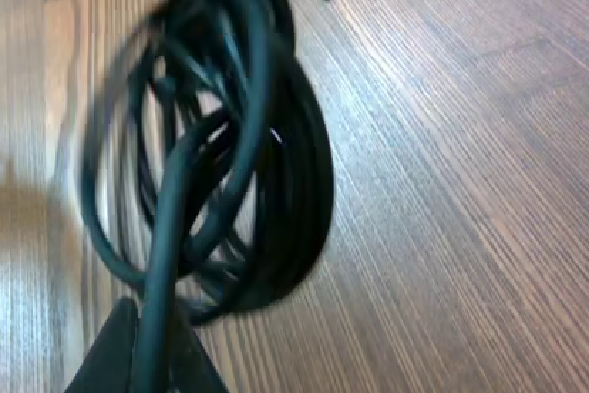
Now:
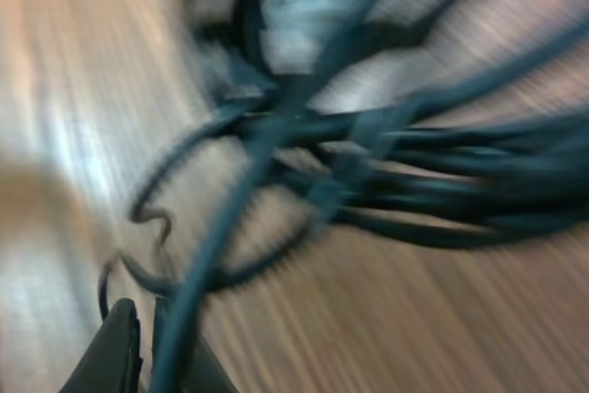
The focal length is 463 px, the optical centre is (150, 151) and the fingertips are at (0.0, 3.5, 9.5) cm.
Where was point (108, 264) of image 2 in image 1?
[87, 286]
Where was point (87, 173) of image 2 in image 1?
[89, 201]
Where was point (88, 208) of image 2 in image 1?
[82, 231]
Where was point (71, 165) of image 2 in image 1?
[77, 192]
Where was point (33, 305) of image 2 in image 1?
[10, 307]
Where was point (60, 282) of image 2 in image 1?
[40, 292]
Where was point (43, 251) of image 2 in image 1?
[32, 261]
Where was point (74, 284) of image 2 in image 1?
[52, 295]
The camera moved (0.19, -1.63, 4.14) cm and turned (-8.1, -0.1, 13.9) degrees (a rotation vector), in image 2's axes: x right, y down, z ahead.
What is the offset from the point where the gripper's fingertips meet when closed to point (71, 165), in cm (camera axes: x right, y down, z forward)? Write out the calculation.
Match in image 1: (77, 192)
Lens distortion: small
Without the rotation = (77, 192) rotated by (8.1, 0.1, -13.9) degrees = (82, 143)
Parallax in y = 143 - 165 = -22 px
Pixels from centre = 143 - 151 = -8 px
Depth = (focal length × move down - pixels from centre × move ahead) / parallax = (463 × (-1.63) - (-8) × 4.14) / (-22) = (-754.69 - (-33.12)) / (-22) = -721.57 / (-22) = 32.8 cm
Right of the camera = (x - centre x) × depth / focal length = (71 - 150) × 32.8 / 463 = -5.6 cm
Down from the camera = (y - centre y) × depth / focal length = (165 - 151) × 32.8 / 463 = 1.0 cm
From the fingertips = (right, down, depth) - fingertips = (-5.6, 1.0, 32.8) - (0.0, 3.5, 9.5) = (-5.6, -2.5, 23.3) cm
Between the fingers? no
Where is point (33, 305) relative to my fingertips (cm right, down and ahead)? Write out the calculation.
Match in image 1: (10, 307)
Lens distortion: small
Without the rotation = (10, 307) rotated by (8.1, 0.1, -13.9) degrees = (49, 265)
Parallax in y = 265 - 305 = -40 px
Pixels from centre = 265 - 151 = 114 px
Depth = (focal length × move down - pixels from centre × move ahead) / parallax = (463 × (-1.63) - 114 × 4.14) / (-40) = (-754.69 - 471.96) / (-40) = -1226.65 / (-40) = 30.7 cm
Right of the camera = (x - centre x) × depth / focal length = (33 - 150) × 30.7 / 463 = -7.8 cm
Down from the camera = (y - centre y) × depth / focal length = (305 - 151) × 30.7 / 463 = 10.2 cm
From the fingertips = (right, down, depth) - fingertips = (-7.8, 10.2, 30.7) - (0.0, 3.5, 9.5) = (-7.8, 6.7, 21.2) cm
Between the fingers? no
